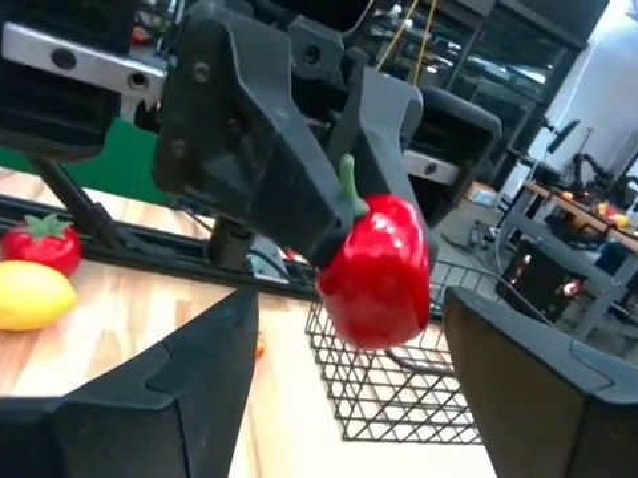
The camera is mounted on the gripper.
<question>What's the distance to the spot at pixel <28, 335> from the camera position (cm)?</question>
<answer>around 37.1 centimeters</answer>
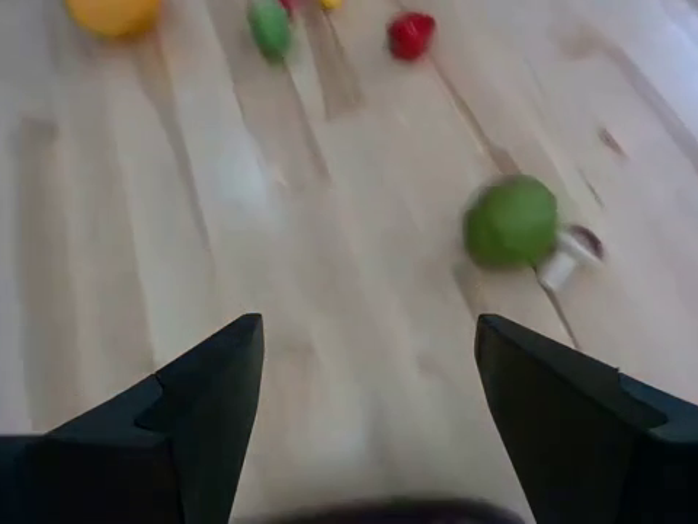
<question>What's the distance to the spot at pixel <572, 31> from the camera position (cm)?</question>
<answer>around 33.6 centimeters</answer>
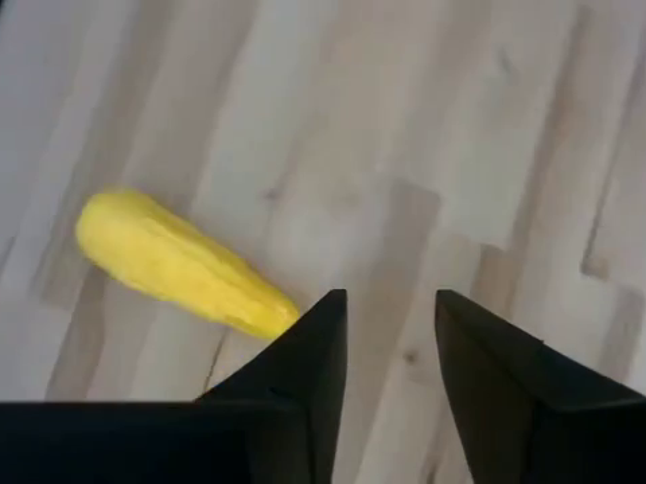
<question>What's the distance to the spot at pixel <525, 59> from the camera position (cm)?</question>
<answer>around 24.4 centimeters</answer>
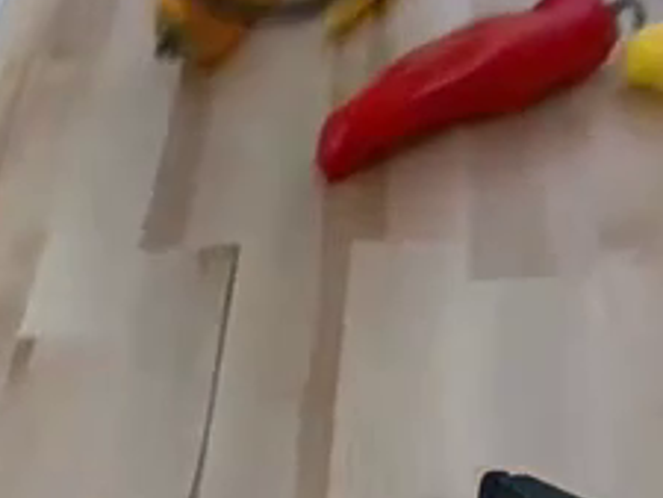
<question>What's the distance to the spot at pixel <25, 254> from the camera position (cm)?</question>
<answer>around 40.0 centimeters</answer>
